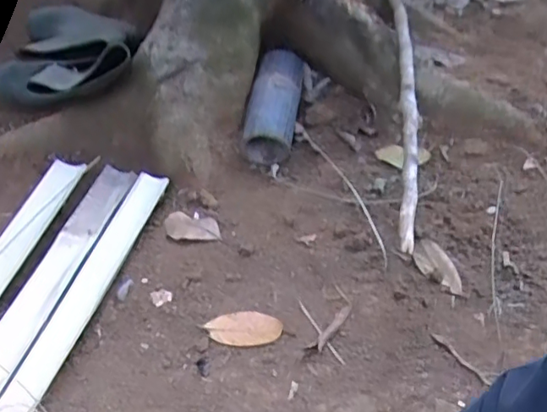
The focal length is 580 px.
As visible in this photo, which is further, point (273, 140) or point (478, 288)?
point (273, 140)

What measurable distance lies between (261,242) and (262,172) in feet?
0.646

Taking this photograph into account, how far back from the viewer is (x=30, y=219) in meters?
0.943

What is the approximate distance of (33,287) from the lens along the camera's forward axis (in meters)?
0.879

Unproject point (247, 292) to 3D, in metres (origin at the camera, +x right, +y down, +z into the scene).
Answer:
(-0.040, 0.132, 0.879)

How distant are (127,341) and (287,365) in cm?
23.7

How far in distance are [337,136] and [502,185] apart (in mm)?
322

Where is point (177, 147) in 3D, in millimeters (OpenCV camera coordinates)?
(-169, -102, 1010)

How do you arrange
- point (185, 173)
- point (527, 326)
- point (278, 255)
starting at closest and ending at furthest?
1. point (527, 326)
2. point (278, 255)
3. point (185, 173)

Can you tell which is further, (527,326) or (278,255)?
(278,255)

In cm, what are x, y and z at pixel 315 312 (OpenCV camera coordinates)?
(6.2, 15.7, 85.1)

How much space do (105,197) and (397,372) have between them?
1.836 feet

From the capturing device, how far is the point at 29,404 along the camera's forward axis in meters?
0.711

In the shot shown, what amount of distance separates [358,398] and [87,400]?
36.1cm

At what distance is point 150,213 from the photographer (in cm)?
97.2

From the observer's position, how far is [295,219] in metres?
0.972

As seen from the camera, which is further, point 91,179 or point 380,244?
point 91,179

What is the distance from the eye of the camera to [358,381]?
76.1 centimetres

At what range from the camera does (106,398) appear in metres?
0.777

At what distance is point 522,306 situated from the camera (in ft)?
2.711

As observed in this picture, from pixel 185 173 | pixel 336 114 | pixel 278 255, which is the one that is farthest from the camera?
pixel 336 114

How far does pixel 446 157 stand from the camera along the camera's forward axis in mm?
1073

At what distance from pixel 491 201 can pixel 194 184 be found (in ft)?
1.715
